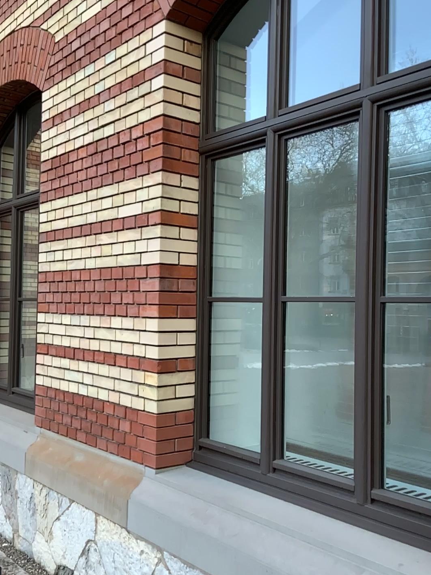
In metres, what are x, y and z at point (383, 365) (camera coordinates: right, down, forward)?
(0.67, 0.31, 2.58)

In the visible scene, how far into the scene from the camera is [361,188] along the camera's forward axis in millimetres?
2596

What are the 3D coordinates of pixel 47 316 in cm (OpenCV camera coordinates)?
(-117, 21, 456)

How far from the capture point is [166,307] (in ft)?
11.0

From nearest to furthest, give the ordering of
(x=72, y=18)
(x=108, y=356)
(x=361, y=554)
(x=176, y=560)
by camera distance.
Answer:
1. (x=361, y=554)
2. (x=176, y=560)
3. (x=108, y=356)
4. (x=72, y=18)

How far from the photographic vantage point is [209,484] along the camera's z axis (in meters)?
3.10

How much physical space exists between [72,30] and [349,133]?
7.54ft

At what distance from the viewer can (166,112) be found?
11.2 feet

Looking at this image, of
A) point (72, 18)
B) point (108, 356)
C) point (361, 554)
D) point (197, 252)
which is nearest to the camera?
point (361, 554)

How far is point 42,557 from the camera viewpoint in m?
4.13

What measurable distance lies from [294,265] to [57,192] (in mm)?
1971

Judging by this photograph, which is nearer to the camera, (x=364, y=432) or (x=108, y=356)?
(x=364, y=432)

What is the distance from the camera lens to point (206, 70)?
354 cm

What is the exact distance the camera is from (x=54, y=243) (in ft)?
14.8

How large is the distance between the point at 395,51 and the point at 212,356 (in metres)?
1.97

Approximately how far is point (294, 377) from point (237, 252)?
1.02 m

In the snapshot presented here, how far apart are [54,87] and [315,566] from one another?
12.0 ft

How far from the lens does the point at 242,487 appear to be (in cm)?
298

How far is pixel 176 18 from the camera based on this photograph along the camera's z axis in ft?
11.2

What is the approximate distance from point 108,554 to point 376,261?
83.8 inches

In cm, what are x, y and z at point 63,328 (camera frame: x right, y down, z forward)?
(-101, 28, 431)

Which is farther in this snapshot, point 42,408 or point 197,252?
point 42,408

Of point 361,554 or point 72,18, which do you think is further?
point 72,18
